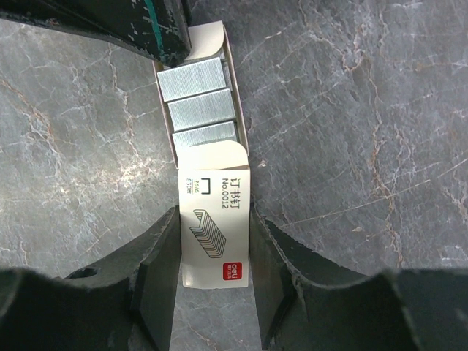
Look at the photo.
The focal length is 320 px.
What distance is the printed box sleeve at <214, 241> from the camera at?
A: 6.8 centimetres
B: 9.6 centimetres
C: 13.7 centimetres
Answer: C
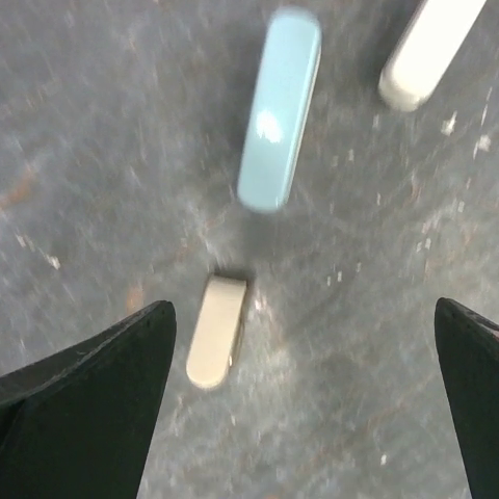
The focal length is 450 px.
What distance is the teal stapler at <280, 109> from the camera at?
A: 23.5 centimetres
B: 36.2 centimetres
Answer: A
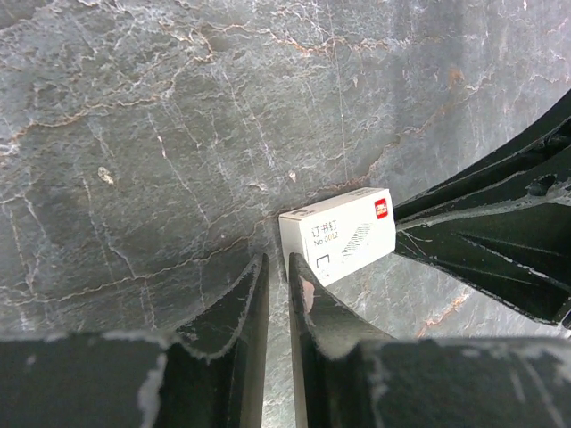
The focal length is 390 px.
What distance is the small white printed staple box at <340, 234> from the camera at?
A: 30.2 centimetres
B: 15.7 centimetres
Answer: B
